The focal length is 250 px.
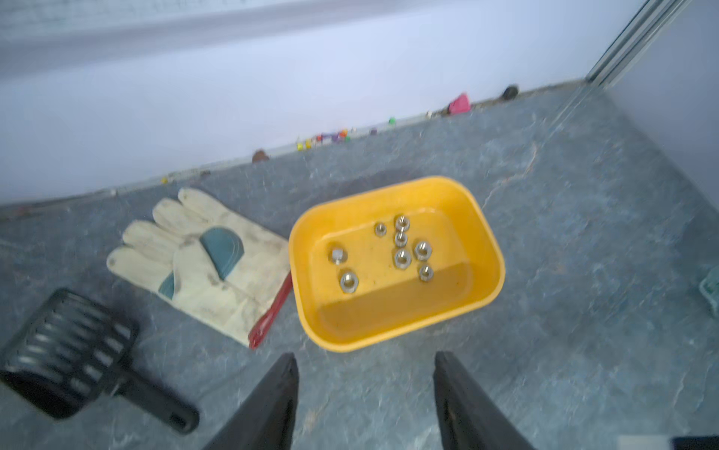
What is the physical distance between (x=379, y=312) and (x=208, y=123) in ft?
1.219

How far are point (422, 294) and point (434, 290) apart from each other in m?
0.019

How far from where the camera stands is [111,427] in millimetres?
284

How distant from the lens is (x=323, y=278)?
35.3cm

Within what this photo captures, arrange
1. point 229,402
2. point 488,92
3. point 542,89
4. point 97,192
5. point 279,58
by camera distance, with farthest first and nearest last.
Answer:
point 542,89 > point 488,92 > point 97,192 > point 279,58 > point 229,402

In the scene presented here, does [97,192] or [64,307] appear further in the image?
[97,192]

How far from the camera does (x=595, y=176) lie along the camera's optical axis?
43.5 centimetres

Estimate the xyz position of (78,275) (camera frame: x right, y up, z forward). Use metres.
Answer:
(-0.396, -0.071, 0.351)

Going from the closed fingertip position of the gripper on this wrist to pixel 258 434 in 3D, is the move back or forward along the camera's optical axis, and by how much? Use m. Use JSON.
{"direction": "back", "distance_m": 0.031}

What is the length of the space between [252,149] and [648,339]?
2.113 ft

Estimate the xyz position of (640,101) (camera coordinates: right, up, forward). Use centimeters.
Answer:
(55.1, 22.3, 49.8)

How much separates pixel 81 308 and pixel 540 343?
0.586 metres

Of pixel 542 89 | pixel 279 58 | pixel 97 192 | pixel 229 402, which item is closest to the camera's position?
pixel 229 402

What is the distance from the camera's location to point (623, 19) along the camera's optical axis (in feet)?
1.543

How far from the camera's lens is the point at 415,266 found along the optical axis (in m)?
0.361

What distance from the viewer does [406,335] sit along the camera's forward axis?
328 millimetres

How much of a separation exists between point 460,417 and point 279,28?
15.76 inches

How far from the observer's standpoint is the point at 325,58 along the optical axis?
36.8cm

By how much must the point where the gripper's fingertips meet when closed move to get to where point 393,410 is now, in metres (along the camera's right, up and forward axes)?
(0.035, -0.156, 0.199)

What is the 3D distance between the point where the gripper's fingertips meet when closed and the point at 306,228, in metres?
0.254

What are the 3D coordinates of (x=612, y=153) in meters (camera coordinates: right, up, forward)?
(0.452, 0.115, 0.456)

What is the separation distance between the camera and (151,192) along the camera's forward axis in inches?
16.01

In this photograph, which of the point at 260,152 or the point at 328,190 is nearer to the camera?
the point at 328,190

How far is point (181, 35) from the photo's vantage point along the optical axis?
29.7 centimetres

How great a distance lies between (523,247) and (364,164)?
277mm

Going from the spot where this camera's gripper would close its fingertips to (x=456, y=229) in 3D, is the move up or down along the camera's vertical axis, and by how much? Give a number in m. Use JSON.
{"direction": "up", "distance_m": 0.039}

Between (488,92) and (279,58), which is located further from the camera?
(488,92)
